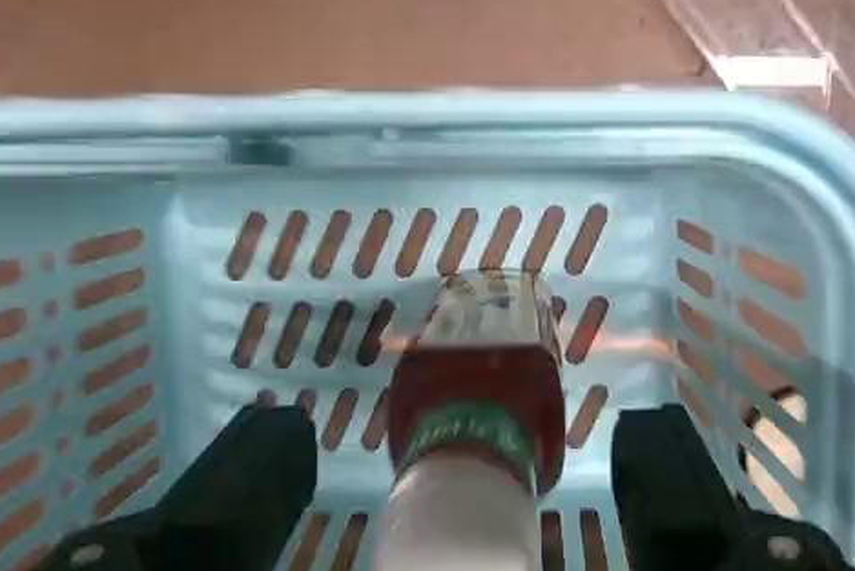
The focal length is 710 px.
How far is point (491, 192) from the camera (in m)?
0.358
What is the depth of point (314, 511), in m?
0.357
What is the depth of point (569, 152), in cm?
18.2
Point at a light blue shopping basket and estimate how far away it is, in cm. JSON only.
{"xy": [143, 265], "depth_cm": 34.0}
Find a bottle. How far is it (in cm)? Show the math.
Position in the image: (474, 394)
Opposite edges: (389, 444), (562, 459)
Size in pixels = √((562 − 389)² + (459 − 444)²) = 174 px
Physical size ≈ 5.7 cm
Depth = focal length × physical size / size in pixels = 710 × 5.7 / 174 = 23.3 cm
